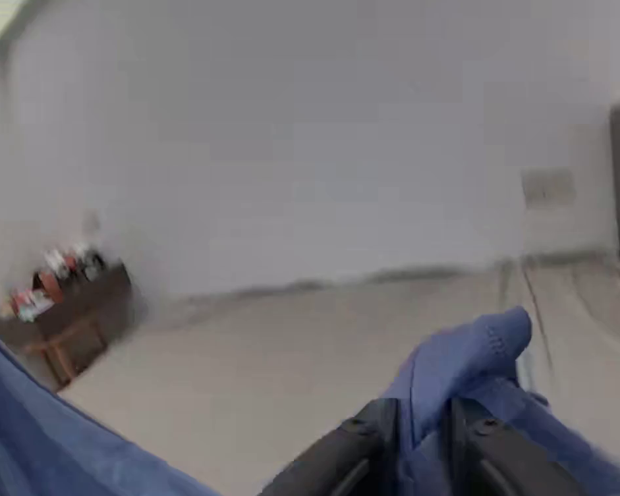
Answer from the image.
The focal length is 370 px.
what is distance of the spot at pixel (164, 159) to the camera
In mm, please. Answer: approx. 1628 mm
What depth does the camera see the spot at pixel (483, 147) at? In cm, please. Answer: approx. 111.5 cm
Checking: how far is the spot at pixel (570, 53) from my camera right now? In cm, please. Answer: approx. 90.5 cm
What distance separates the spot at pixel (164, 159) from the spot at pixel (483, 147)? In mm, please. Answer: approx. 1335 mm
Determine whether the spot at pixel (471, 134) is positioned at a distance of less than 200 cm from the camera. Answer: yes
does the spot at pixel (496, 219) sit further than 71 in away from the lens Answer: no
